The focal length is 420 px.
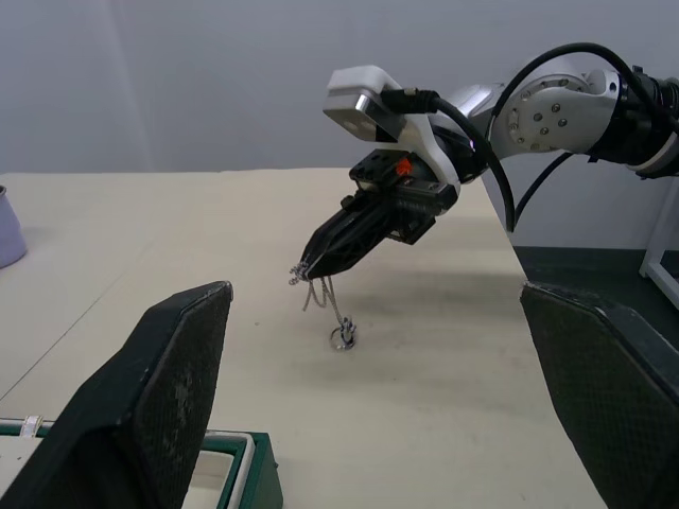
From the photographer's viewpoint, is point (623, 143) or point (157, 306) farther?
point (623, 143)

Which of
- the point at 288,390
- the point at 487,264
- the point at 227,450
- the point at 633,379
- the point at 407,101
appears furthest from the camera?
the point at 487,264

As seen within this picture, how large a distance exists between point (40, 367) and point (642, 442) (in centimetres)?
39.6

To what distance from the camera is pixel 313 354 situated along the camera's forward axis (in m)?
0.32

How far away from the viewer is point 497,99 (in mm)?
290

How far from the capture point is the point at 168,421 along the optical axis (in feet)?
0.21

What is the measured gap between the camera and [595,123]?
0.922ft

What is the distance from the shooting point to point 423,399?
0.28m

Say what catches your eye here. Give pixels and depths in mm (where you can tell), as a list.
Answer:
- small pendant [342, 337]: 332 mm
- thin silver chain [324, 302]

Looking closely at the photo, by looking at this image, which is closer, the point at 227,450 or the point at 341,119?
the point at 227,450

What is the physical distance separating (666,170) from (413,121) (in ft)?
0.67

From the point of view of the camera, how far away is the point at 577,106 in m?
0.27

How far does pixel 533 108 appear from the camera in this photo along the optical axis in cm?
28.0

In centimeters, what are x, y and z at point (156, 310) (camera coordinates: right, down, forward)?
(-3.4, 1.0, 7.7)

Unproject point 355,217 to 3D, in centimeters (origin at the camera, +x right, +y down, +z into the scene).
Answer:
(1.1, -2.4, 26.5)

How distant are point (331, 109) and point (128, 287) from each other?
11.57 inches

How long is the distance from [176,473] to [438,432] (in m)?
0.22

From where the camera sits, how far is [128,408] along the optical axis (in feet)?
0.18
